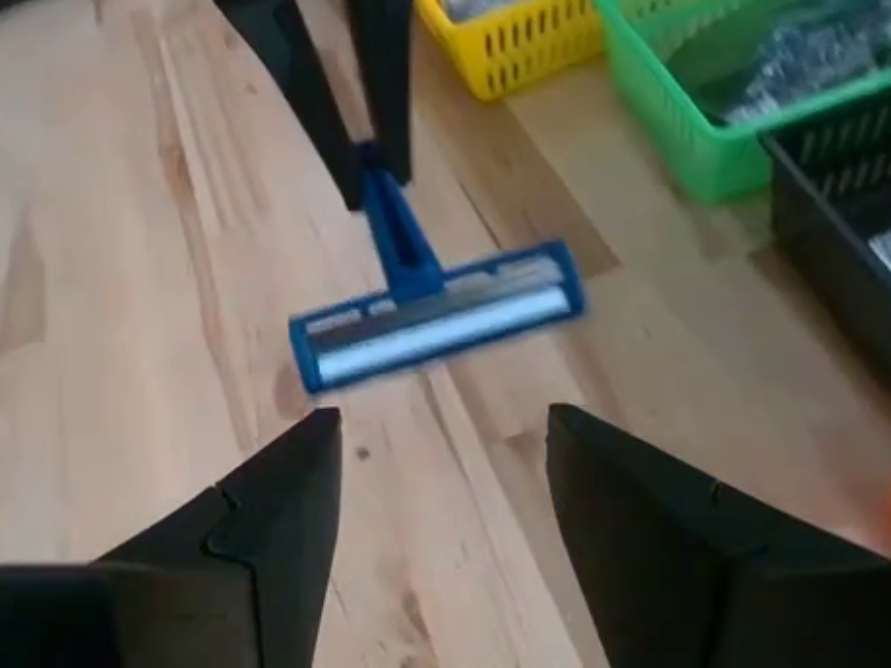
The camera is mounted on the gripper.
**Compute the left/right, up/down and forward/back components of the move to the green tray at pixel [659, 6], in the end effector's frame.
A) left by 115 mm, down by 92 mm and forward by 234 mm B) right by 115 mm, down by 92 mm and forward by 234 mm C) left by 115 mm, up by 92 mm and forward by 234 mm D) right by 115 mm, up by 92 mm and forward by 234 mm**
D

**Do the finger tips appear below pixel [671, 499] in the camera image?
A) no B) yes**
A

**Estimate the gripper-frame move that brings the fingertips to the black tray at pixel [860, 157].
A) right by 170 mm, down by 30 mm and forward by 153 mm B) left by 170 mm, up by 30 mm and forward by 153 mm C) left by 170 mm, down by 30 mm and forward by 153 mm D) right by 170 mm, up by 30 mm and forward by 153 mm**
D

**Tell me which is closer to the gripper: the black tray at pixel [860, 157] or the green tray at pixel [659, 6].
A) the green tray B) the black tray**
B

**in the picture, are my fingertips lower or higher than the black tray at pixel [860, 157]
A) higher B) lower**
B

